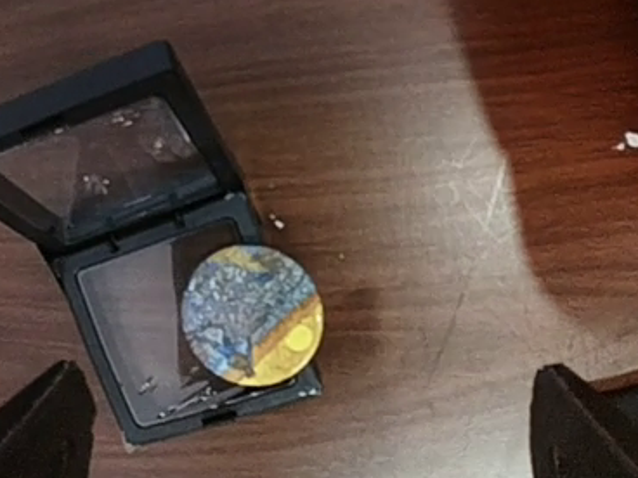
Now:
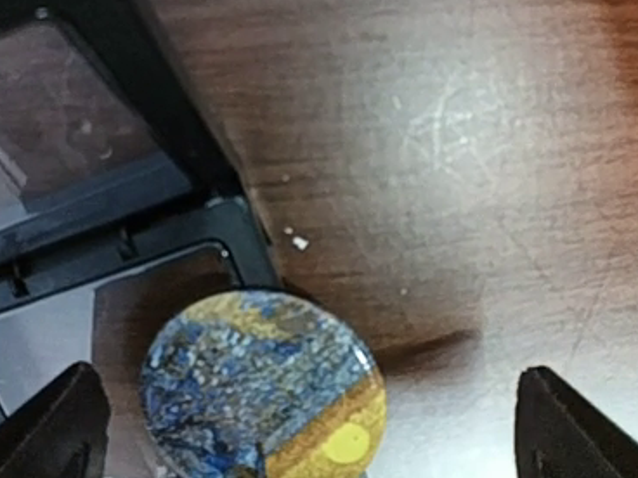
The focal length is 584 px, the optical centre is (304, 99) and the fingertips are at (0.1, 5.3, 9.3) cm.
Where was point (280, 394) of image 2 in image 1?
[261, 306]
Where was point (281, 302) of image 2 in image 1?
[263, 251]
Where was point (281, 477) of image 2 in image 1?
[261, 360]
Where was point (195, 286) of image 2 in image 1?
[216, 243]
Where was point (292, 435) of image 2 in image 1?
[267, 332]
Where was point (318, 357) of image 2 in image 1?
[283, 283]
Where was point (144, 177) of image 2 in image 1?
[193, 181]
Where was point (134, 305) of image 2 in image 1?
[181, 255]
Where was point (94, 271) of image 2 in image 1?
[159, 236]
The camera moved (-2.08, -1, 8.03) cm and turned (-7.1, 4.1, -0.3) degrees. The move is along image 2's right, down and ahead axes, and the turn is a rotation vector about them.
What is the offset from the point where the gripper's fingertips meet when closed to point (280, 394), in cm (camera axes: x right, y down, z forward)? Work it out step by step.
In image 1: (261, 306)
Lens distortion: noticeable, but triangulation still works here
Corrected for the turn = (261, 306) rotated by (7.1, -4.1, 0.3) degrees = (220, 228)
Shift in y = 228 − 394 = -166 px
Pixels from centre = 228 − 99 = 129 px
Depth = (focal length × move down − pixels from centre × move ahead) ÷ shift = (584 × (-1) − 129 × 8.03) ÷ (-166) = (-584 − 1035.87) ÷ (-166) = -1619.87 ÷ (-166) = 9.8 cm
Right of the camera ≈ -0.4 cm
Down from the camera ≈ 5.4 cm
From the fingertips = (right, down, depth) − fingertips = (-0.4, 5.4, 9.8) − (0.1, 5.3, 9.3) = (-0.5, 0.1, 0.5) cm
Between the fingers? yes
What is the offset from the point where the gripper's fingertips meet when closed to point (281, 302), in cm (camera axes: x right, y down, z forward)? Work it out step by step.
In image 1: (263, 251)
Lens distortion: small
Corrected for the turn = (263, 251) rotated by (7.1, -4.1, 0.3) degrees = (222, 176)
Shift in y = 176 − 302 = -126 px
Pixels from centre = 176 − 99 = 77 px
Depth = (focal length × move down − pixels from centre × move ahead) ÷ shift = (584 × (-1) − 77 × 8.03) ÷ (-126) = (-584 − 618.31) ÷ (-126) = -1202.31 ÷ (-126) = 9.5 cm
Right of the camera = (x − centre x) × depth ÷ focal length = (281 − 304) × 9.5 ÷ 584 = -0.4 cm
Down from the camera = (y − centre y) × depth ÷ focal length = (302 − 99) × 9.5 ÷ 584 = 3.3 cm
From the fingertips = (right, down, depth) − fingertips = (-0.4, 3.3, 9.5) − (0.1, 5.3, 9.3) = (-0.5, -2.0, 0.2) cm
Between the fingers? maybe
